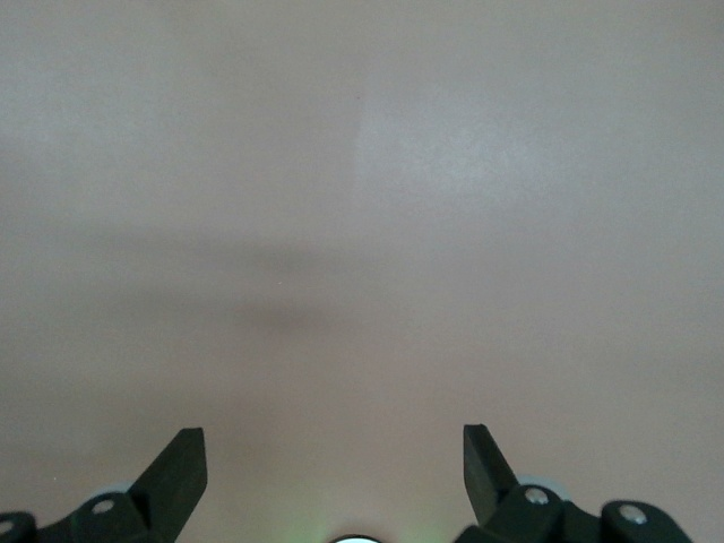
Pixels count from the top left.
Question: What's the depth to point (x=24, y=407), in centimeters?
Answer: 67.5 centimeters or so.

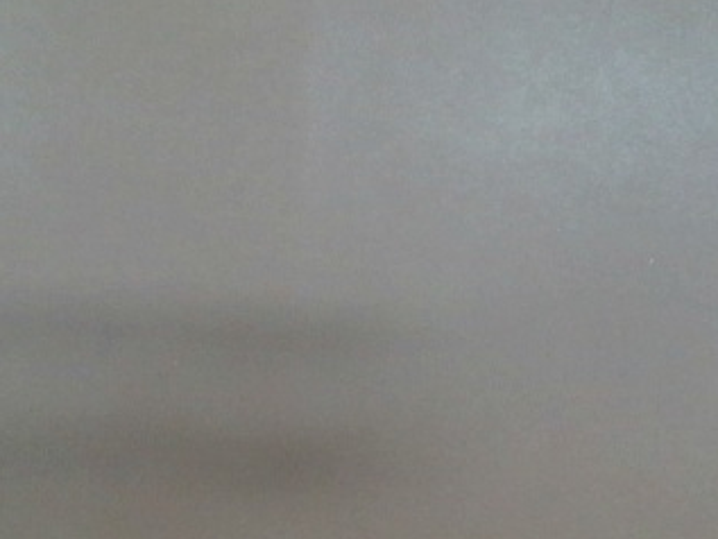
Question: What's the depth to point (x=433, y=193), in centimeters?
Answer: 61.5 centimeters or so.

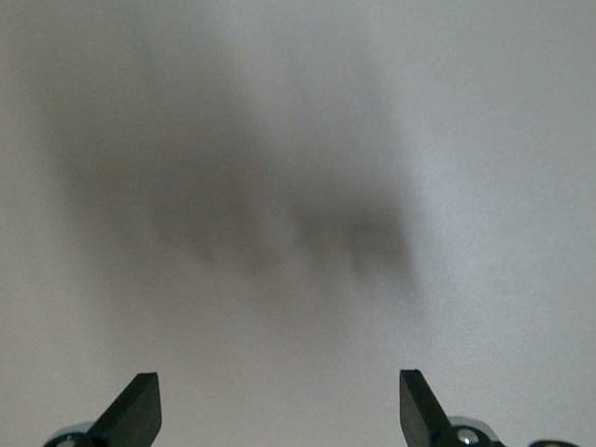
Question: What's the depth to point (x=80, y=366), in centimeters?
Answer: 29.9 centimeters or so.

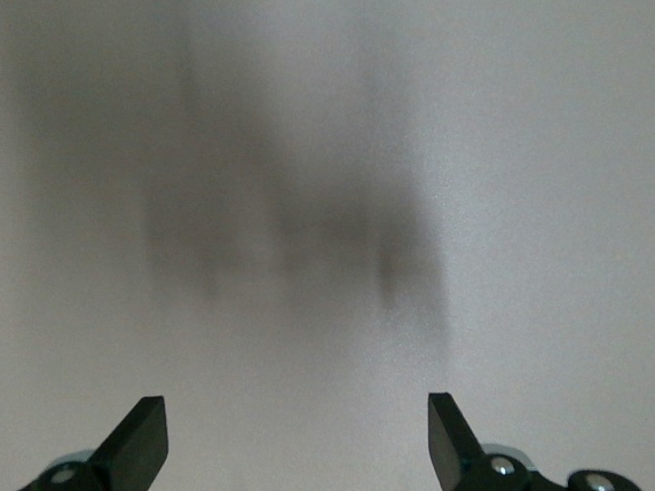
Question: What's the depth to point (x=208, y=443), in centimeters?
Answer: 25.8 centimeters or so.

